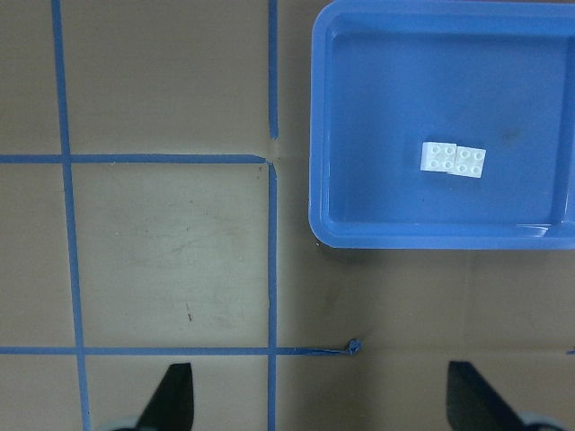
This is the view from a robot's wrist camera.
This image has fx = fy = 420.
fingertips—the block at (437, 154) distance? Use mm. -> 366 mm
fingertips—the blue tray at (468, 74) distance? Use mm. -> 428 mm
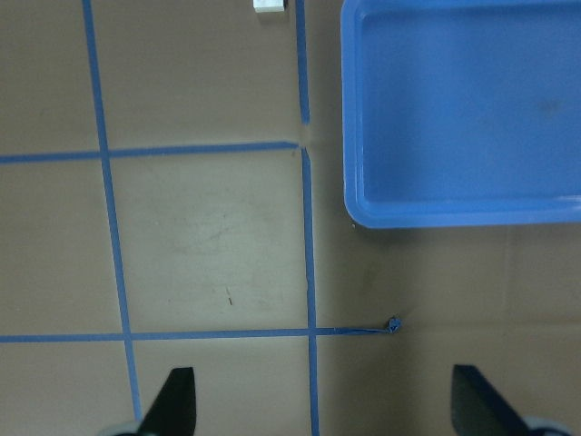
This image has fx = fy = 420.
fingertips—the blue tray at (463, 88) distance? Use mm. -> 406 mm
